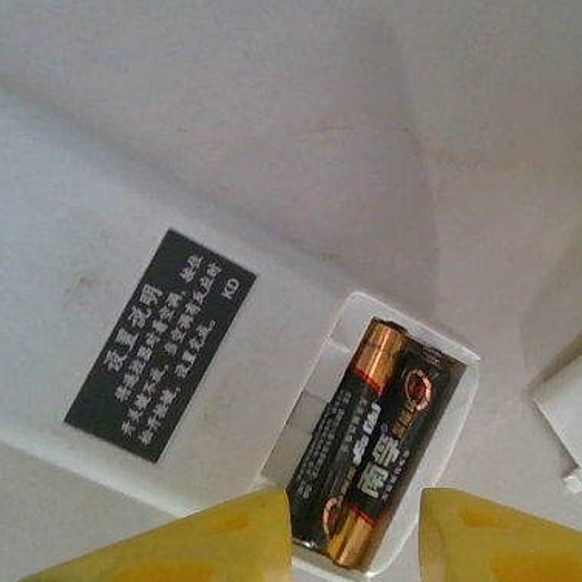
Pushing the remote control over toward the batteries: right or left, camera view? Right.
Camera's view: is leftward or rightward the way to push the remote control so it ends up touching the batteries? Rightward.
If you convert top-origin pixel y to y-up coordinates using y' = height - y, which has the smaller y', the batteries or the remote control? The batteries.
